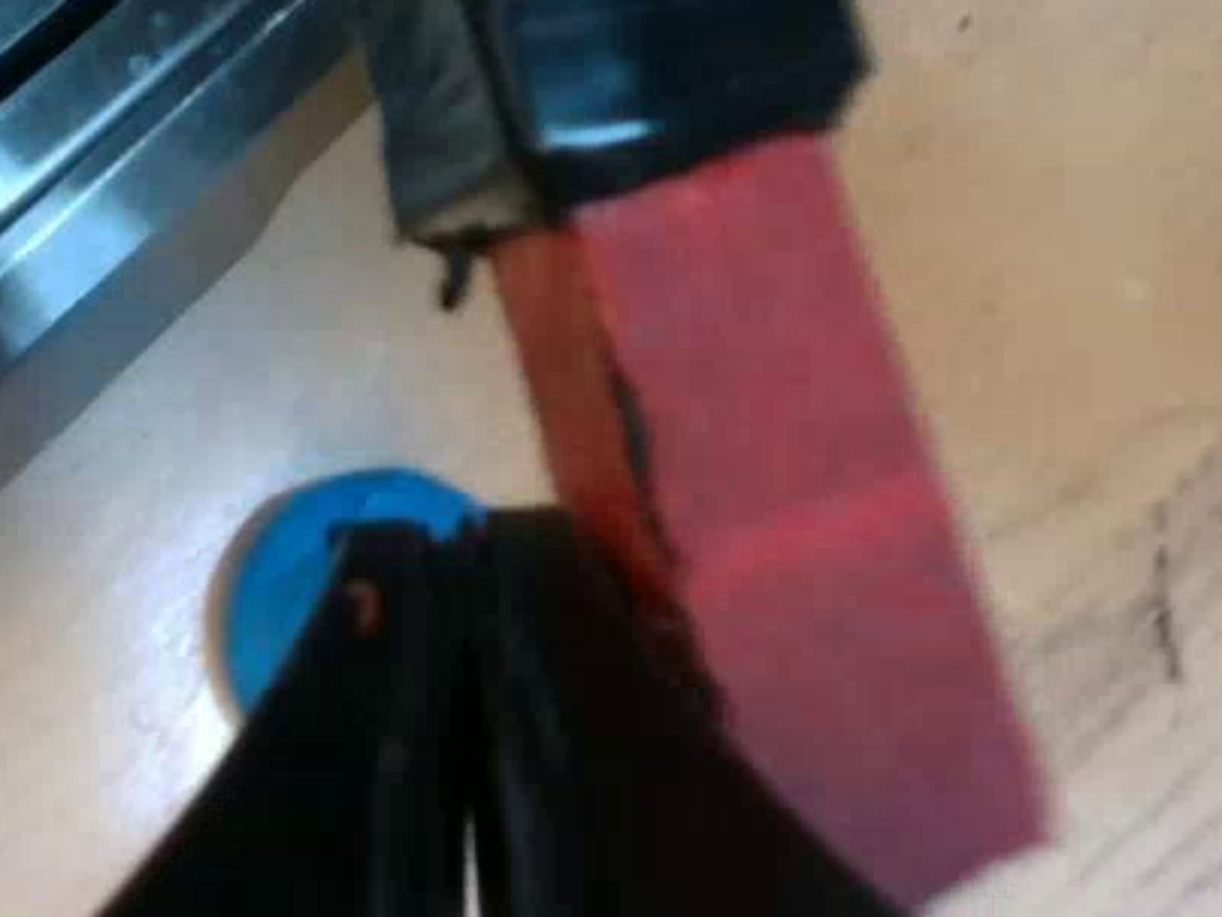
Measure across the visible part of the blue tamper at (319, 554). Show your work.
Actual size: about 4.3 cm
Edge pixels: (210, 647), (418, 471)
Size in the image = sqrt((418 - 210)^2 + (647 - 471)^2) = 272 px
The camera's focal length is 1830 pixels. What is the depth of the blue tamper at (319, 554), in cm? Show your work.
Depth = focal length * actual size / size in the image = 1830 * 4.3 / 272 = 28.9 cm
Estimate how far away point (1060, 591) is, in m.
0.33
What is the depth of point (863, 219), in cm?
33.7
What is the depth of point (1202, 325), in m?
0.35
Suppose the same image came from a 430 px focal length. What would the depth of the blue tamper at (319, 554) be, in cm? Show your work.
Depth = focal length * actual size / size in the image = 430 * 4.3 / 272 = 6.8 cm
